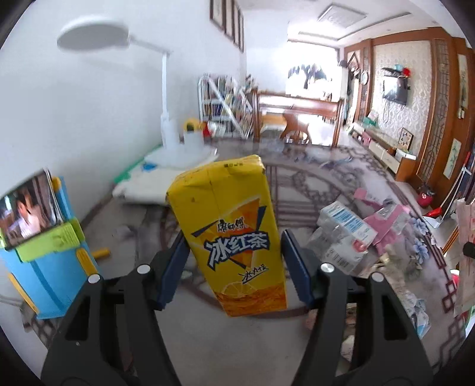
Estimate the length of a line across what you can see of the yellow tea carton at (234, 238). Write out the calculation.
Real size ≈ 5.1 cm
Edges: (189, 248), (278, 229)
Size in pixels = √((278 - 189)² + (248 - 229)²) = 91 px
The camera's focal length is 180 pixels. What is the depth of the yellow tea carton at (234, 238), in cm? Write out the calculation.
Depth = focal length × real size / size in pixels = 180 × 5.1 / 91 = 10.1 cm
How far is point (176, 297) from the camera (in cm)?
20.9
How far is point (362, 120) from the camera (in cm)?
318.1
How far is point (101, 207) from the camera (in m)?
0.372
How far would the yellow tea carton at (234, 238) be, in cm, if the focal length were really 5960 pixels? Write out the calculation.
Depth = focal length × real size / size in pixels = 5960 × 5.1 / 91 = 334.0 cm
